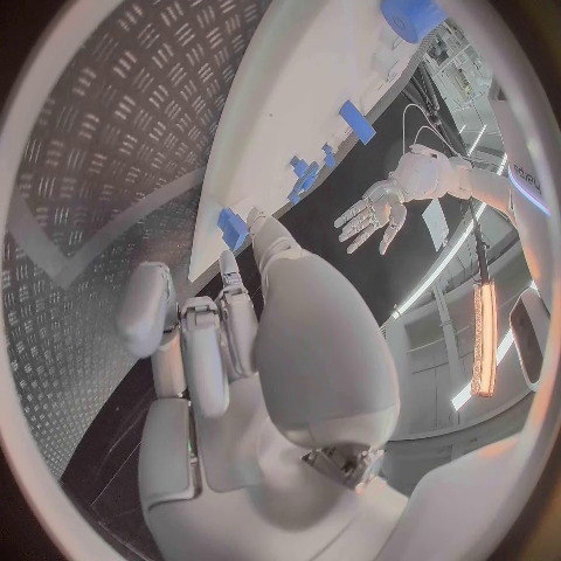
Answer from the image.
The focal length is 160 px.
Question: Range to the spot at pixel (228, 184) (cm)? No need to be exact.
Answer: I'd estimate 8 cm.

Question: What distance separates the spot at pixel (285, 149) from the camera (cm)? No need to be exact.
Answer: The depth is 10 cm.

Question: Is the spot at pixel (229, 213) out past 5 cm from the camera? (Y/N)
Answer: Y

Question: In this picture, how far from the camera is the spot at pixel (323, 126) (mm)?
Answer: Close to 119 mm.

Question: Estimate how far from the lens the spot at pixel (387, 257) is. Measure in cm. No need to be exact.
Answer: Looks like 101 cm.

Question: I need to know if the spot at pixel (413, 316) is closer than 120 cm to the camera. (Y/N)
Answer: N

